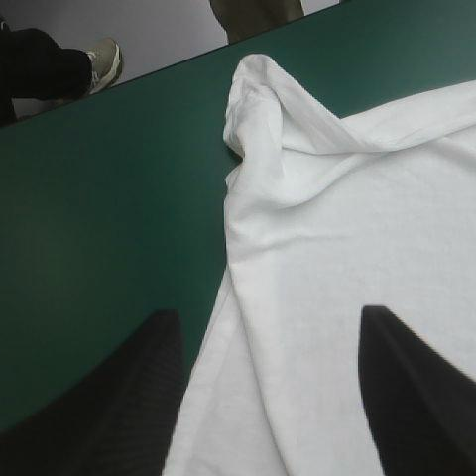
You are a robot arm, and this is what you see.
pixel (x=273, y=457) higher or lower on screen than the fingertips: lower
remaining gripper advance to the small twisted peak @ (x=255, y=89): 388 millimeters
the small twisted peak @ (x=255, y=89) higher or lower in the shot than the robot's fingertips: higher
